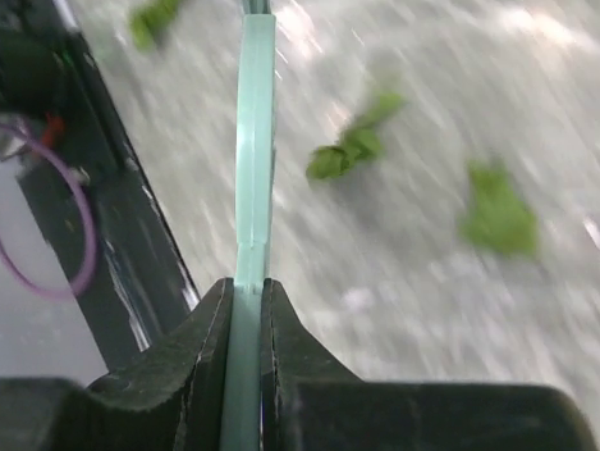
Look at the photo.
Distance, the spot at pixel (453, 4) to the spot at pixel (12, 233)? (Unit: inches) Use a full sentence. -> The actual distance between the spot at pixel (453, 4) and the spot at pixel (12, 233) is close to 16.0in.
Distance, the spot at pixel (138, 238) to the spot at pixel (513, 322)? (Unit: inches) Use a full sentence. -> The actual distance between the spot at pixel (138, 238) and the spot at pixel (513, 322) is close to 10.7in.
Distance, the spot at pixel (14, 168) to the spot at pixel (562, 347)? (Unit: inches) Use a full sentence. -> The actual distance between the spot at pixel (14, 168) and the spot at pixel (562, 347) is close to 17.4in.
Which one is less deep in the scene, the spot at pixel (562, 347) or the spot at pixel (14, 168)? Use a full sentence. -> Looking at the spot at pixel (562, 347) and the spot at pixel (14, 168), the camera sits closer to the spot at pixel (562, 347).
What's the depth to the spot at pixel (453, 4)? (Unit: inches) Use a full sentence. -> The camera is separated from the spot at pixel (453, 4) by 11.1in.
